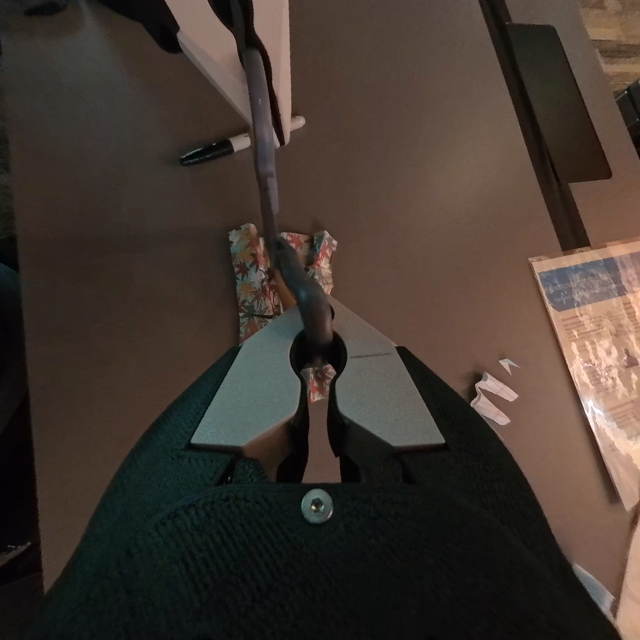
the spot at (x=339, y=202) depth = 29 cm
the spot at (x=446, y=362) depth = 28 cm
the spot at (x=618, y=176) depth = 38 cm
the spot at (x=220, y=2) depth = 15 cm
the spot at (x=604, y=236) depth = 35 cm
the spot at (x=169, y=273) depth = 25 cm
